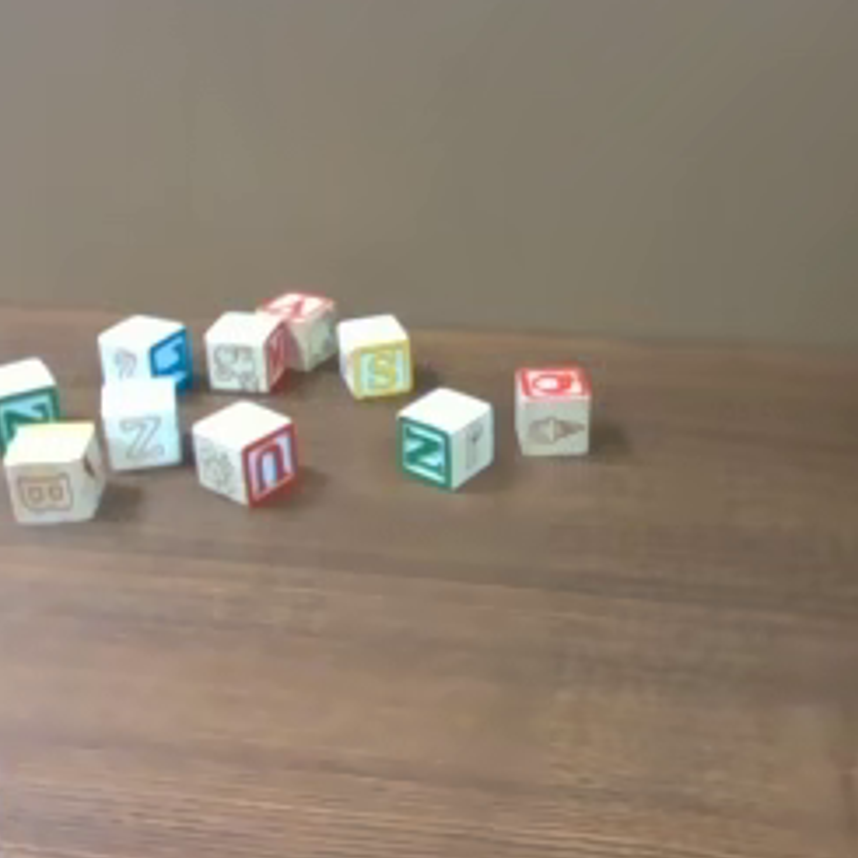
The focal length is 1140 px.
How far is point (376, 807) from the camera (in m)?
0.330
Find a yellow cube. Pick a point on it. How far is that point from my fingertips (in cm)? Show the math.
Where the fingertips would meet: at (536, 782), depth: about 9.5 cm
Yellow cube: at (57, 471), depth: about 45.0 cm
Forward = object depth - fingertip depth = 45.0 - 9.5 = 35.5 cm
Right of the fingertips: about -19.1 cm
Down from the fingertips: about 0.7 cm
Distance = sqrt(forward^2 + right^2 + down^2) = sqrt(35.5^2 + (-19.1)^2 + 0.7^2) = 40.3 cm
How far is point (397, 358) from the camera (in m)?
0.560
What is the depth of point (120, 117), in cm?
60.7
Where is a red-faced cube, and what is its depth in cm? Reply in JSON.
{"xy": [551, 411], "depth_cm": 50.6}
